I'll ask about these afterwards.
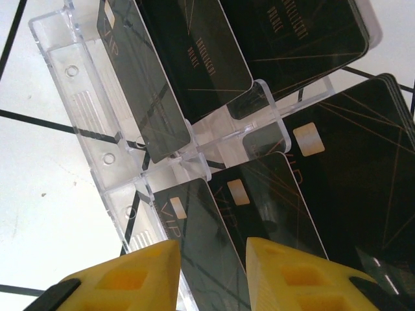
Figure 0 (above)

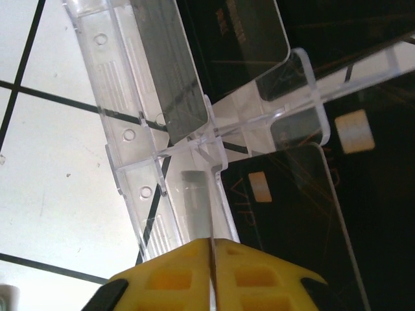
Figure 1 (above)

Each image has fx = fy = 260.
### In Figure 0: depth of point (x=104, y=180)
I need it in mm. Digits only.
163

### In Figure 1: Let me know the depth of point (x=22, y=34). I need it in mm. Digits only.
154

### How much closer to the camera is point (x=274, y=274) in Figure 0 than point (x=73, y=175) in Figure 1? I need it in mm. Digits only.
90

